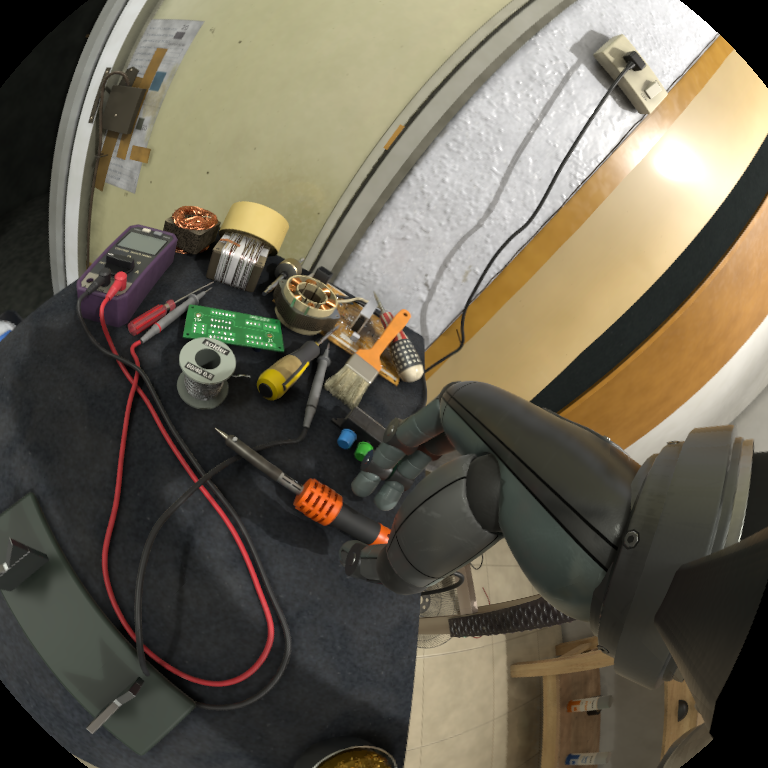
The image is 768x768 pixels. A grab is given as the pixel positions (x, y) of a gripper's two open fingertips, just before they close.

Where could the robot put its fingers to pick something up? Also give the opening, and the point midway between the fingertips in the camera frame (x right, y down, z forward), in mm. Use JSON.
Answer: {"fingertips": [[271, 358], [308, 387]], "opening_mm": 44, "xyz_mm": [-85, -10, 253]}

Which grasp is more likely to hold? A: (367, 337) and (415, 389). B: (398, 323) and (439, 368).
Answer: A

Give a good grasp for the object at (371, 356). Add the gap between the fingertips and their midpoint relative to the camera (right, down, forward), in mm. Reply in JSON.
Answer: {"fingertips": [[348, 344], [387, 390]], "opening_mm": 68, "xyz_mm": [-18, -18, 320]}

